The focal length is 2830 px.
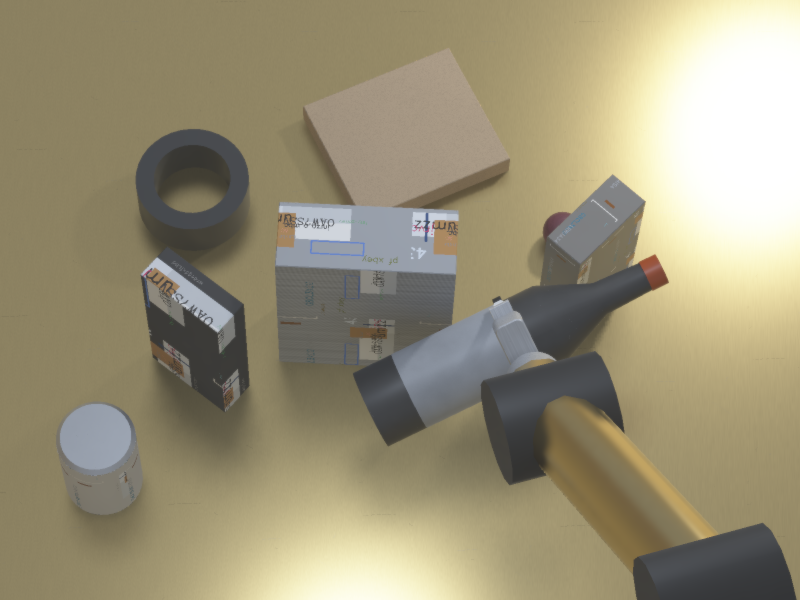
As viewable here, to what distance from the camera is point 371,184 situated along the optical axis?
9.262 ft

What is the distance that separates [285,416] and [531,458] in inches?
19.45

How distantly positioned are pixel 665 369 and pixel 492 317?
24.9cm

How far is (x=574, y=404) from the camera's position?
228.7 cm

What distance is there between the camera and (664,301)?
110.39 inches

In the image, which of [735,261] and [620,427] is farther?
[735,261]

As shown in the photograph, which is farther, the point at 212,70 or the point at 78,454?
the point at 212,70

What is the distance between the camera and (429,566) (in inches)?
105.52

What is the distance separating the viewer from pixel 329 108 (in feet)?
9.38

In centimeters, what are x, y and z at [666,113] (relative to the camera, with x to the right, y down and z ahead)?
(27.3, -19.1, 289.5)

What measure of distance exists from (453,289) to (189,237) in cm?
32.3

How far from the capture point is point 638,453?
222.2 centimetres

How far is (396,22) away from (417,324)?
406mm

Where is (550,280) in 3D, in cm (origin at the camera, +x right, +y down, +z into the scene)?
(14.4, -1.9, 270.6)

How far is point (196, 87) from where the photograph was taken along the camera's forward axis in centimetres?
289.7

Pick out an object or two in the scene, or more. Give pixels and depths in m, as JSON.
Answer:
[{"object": "can", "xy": [99, 458], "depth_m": 2.602}]

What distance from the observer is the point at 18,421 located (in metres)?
2.73

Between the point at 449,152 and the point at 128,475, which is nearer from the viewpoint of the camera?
the point at 128,475
